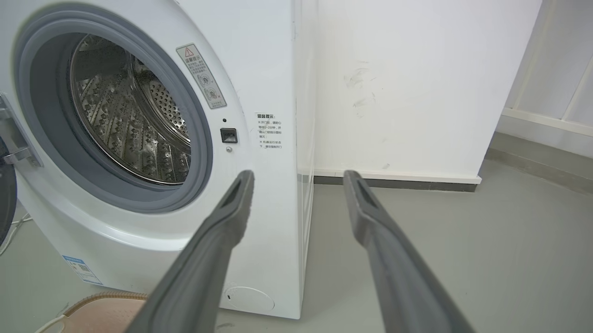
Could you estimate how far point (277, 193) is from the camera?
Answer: I'd estimate 34.2 centimetres.
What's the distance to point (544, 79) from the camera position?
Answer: Approximately 89.9 centimetres.
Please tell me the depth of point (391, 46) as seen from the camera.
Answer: Depth: 74.1 centimetres.
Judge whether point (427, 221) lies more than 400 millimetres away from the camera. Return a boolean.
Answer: True
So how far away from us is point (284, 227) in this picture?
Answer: Looks like 37.8 centimetres.
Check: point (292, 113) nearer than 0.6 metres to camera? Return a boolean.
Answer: True
